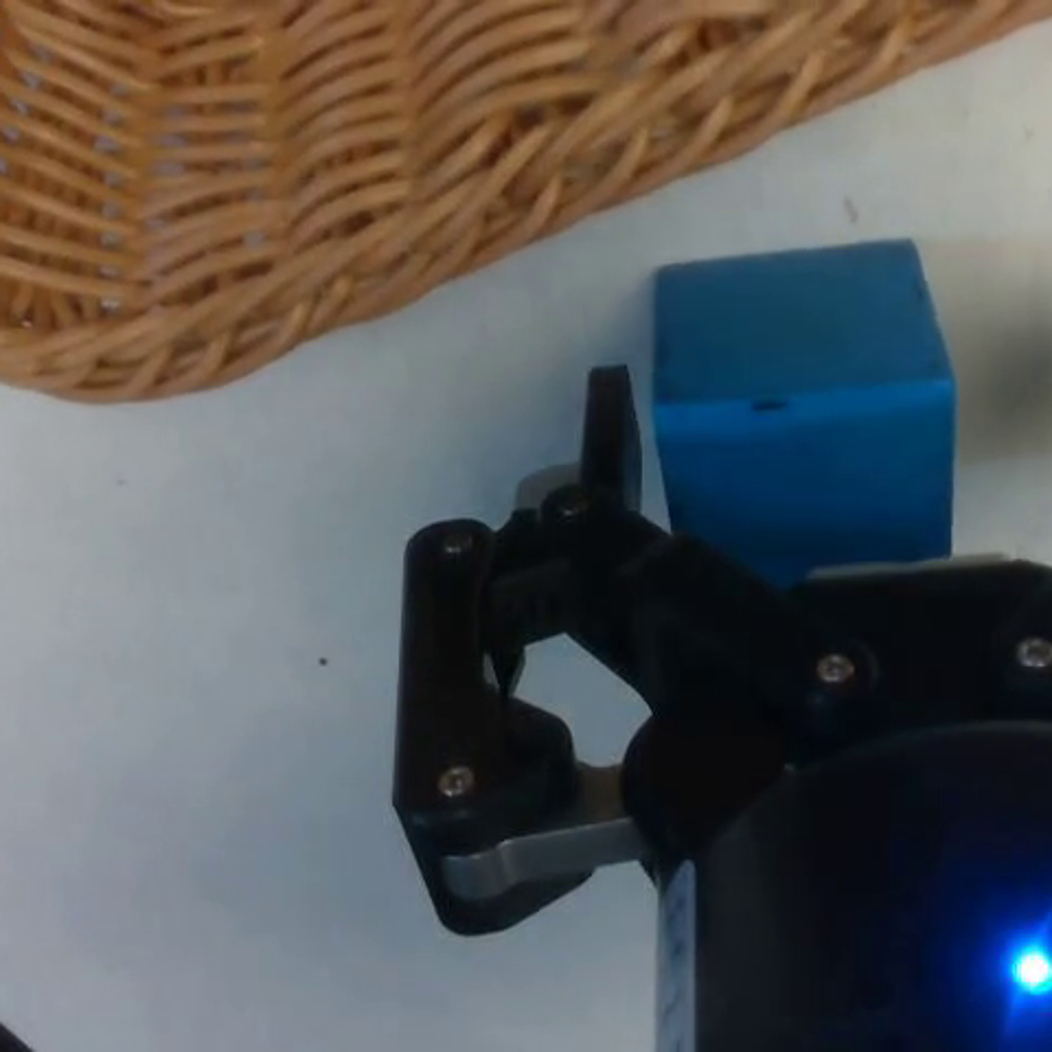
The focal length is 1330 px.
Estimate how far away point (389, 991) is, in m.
0.428
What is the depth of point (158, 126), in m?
0.213
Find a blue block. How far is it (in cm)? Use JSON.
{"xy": [803, 373], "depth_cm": 21.8}
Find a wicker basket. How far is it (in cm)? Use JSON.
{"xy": [224, 180], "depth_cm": 20.6}
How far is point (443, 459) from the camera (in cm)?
28.8
